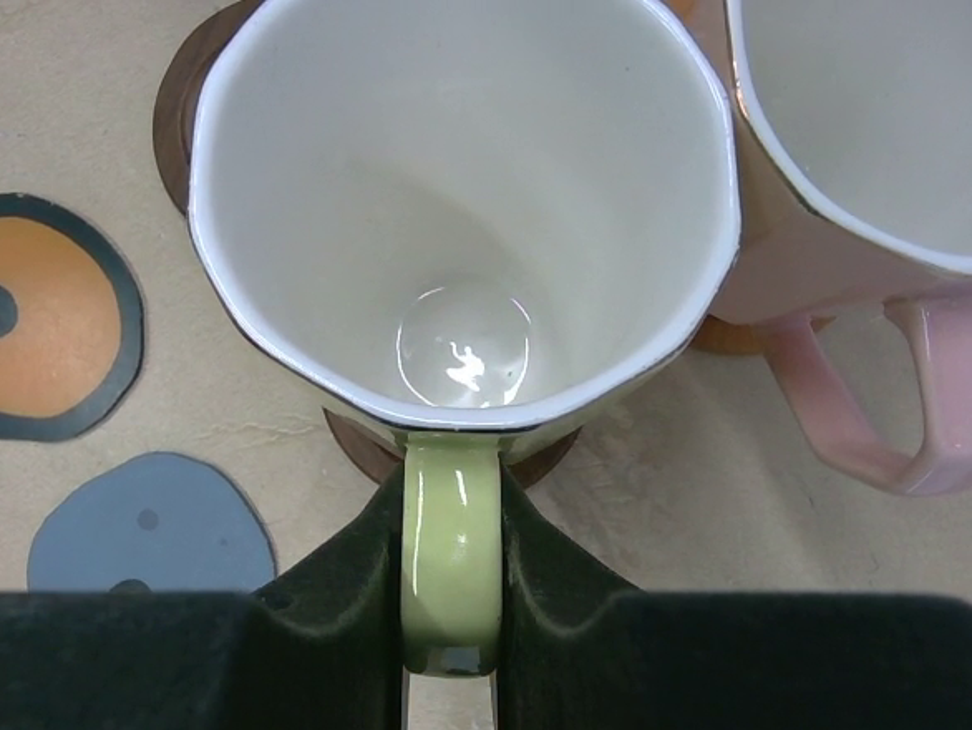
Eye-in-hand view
<question>how much further does the gripper need to advance to be level with the orange-brown coaster at (25, 297)</question>
<answer>Around 3 in forward.</answer>
<question>Could you work out how far sideways the hand must move to line up with the orange-brown coaster at (25, 297)?</question>
<answer>Probably 6 in left.</answer>
<question>For alignment with the pink cup, would you move the gripper left or right?</question>
<answer>Right, that's it.</answer>
